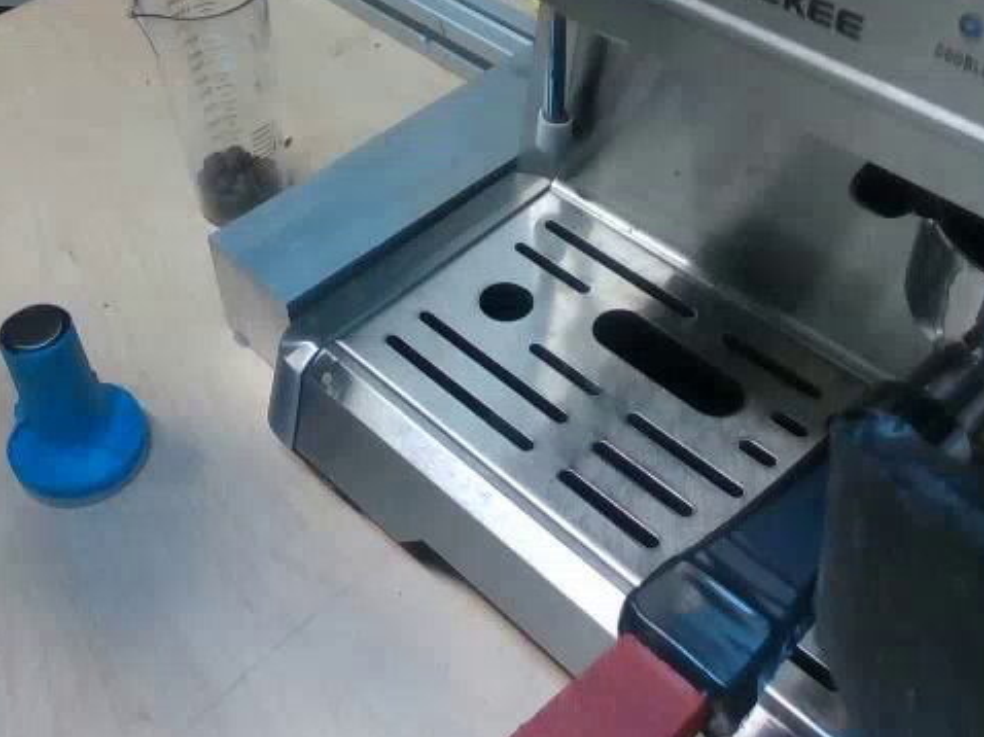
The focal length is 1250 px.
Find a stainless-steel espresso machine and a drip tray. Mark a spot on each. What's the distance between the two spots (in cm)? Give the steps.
Stainless-steel espresso machine: at (560, 322), depth ≈ 42.8 cm
Drip tray: at (587, 390), depth ≈ 41.0 cm
Offset in the image plane ≈ 2.2 cm
Depth offset = 42.8 − 41.0 = 1.8 cm
Distance = √(offset in the image plane² + depth offset²) = √(2.2² + 1.8²) = 2.8 cm
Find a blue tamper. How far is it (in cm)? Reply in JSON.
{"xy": [79, 435], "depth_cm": 45.1}
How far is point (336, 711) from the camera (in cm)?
39.4
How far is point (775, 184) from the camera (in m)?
0.39
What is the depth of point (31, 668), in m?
0.41
